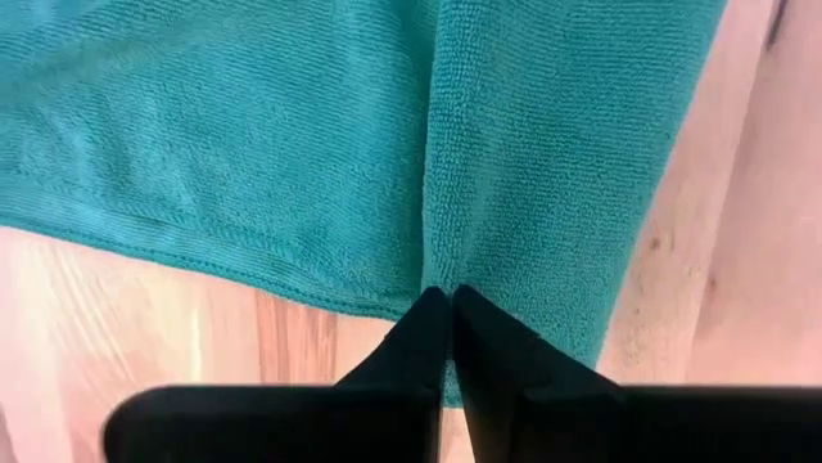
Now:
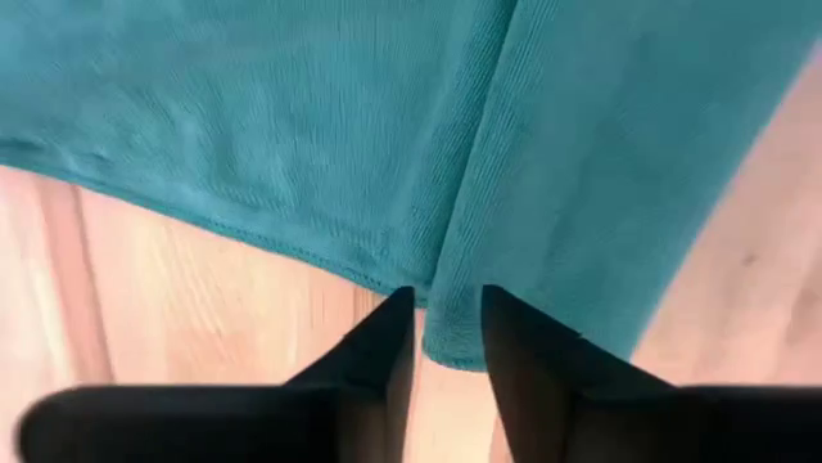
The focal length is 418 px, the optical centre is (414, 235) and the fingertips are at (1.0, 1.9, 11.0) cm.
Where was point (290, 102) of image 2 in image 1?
[182, 109]
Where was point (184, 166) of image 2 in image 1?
[78, 186]
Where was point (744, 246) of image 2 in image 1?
[648, 230]
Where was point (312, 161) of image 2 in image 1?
[213, 170]
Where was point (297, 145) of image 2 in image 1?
[194, 154]
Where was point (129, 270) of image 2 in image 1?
[13, 297]
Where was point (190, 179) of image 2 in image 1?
[86, 198]
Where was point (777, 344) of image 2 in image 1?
[691, 335]
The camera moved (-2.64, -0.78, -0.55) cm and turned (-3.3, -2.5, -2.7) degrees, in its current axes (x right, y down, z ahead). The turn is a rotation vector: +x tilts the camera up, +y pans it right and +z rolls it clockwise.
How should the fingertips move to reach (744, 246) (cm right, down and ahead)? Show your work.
Same point in image 1: (648, 230)
Lens distortion: small
Corrected for the turn = (648, 230) rotated by (3.3, 2.5, 2.7) degrees = (674, 217)
Shift in x = 674 - 744 = -70 px
Pixels from centre = 674 - 414 = 260 px
Depth = (focal length × move right - pixels from centre × move ahead) / shift = (418 × (-2.64) - 260 × (-0.55)) / (-70) = (-1103.52 - (-143)) / (-70) = -960.52 / (-70) = 13.7 cm
Right of the camera ≈ 11.0 cm
Down from the camera ≈ 0.3 cm
Offset = (right, down, depth) - fingertips = (11.0, 0.3, 13.7) - (1.0, 1.9, 11.0) = (10.0, -1.6, 2.7) cm
Between the fingers? no
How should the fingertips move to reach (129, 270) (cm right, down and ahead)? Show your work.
Same point in image 1: (13, 297)
Lens distortion: small
Corrected for the turn = (13, 297) rotated by (3.3, 2.5, 2.7) degrees = (47, 253)
Shift in x = 47 - 129 = -82 px
Pixels from centre = 47 - 414 = -367 px
Depth = (focal length × move right - pixels from centre × move ahead) / shift = (418 × (-2.64) - (-367) × (-0.55)) / (-82) = (-1103.52 - 201.85) / (-82) = -1305.37 / (-82) = 15.9 cm
Right of the camera ≈ -11.0 cm
Down from the camera ≈ 1.3 cm
Offset = (right, down, depth) - fingertips = (-11.0, 1.3, 15.9) - (1.0, 1.9, 11.0) = (-12.0, -0.6, 4.9) cm
Between the fingers? no
